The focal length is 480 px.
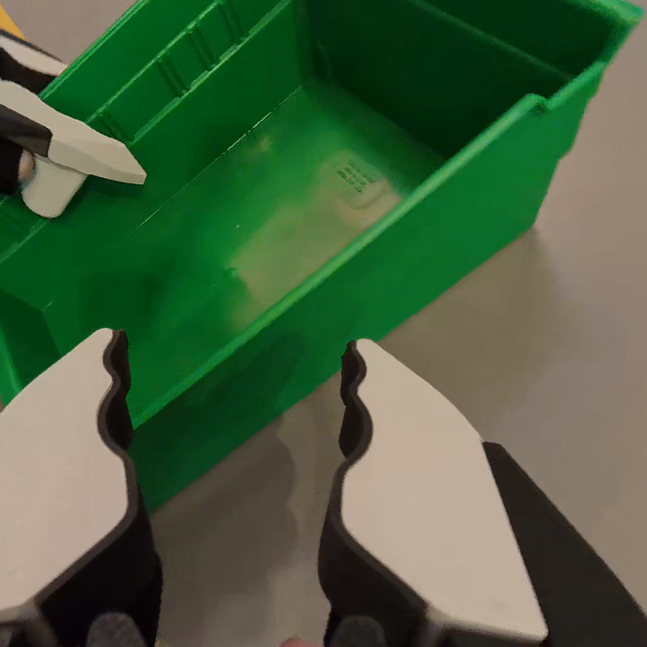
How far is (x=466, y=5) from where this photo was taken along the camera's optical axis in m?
0.216

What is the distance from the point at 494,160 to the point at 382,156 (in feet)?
0.450

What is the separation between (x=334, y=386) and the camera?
0.250 meters

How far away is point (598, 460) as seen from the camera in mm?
211

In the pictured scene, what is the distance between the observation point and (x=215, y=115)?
0.320 metres

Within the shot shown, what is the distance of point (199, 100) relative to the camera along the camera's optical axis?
30.8 centimetres

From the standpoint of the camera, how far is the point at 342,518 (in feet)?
0.239

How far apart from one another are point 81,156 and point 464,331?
21.9cm

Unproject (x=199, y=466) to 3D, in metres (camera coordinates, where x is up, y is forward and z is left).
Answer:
(-0.075, 0.231, 0.065)

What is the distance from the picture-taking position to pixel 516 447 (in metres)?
0.219

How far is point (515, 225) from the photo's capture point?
0.244 m

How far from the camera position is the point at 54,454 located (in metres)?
0.075

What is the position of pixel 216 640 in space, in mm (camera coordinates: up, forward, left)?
(-153, 207, 51)

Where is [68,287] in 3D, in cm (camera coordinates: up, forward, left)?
(2.5, 32.4, 18.8)

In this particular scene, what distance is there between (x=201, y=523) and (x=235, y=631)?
5.4cm
